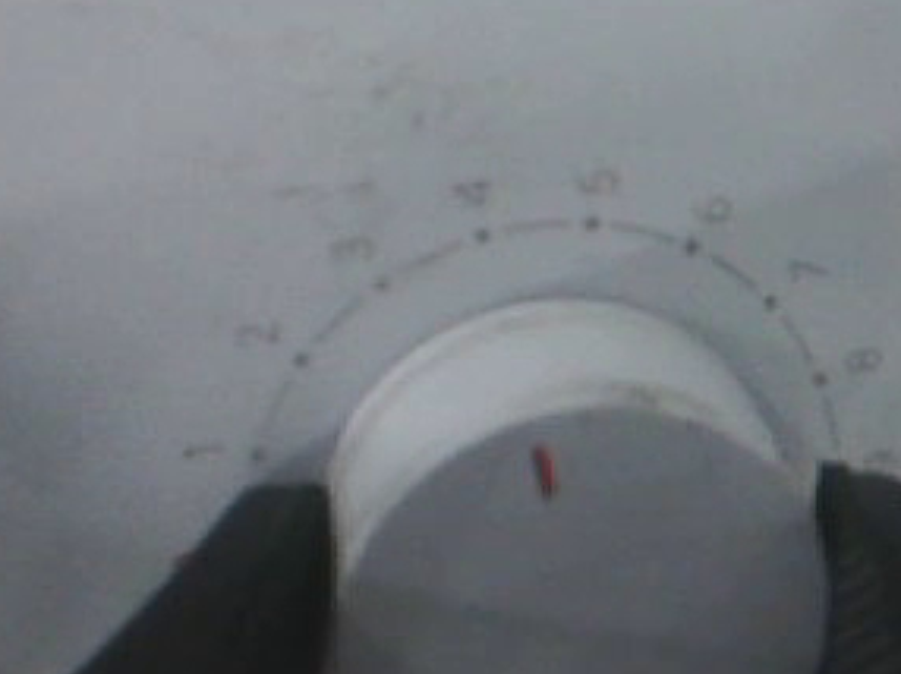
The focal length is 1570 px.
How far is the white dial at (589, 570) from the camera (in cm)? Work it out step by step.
Actual span ≈ 3.5 cm
Edge pixels: (335, 570), (823, 570)
Apparent span = 823 − 335 = 488 px
Depth = focal length × actual span / apparent span = 1570 × 3.5 / 488 = 11.3 cm
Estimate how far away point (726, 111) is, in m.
0.12
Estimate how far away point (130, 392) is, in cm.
11.8
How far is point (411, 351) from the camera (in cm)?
12.1
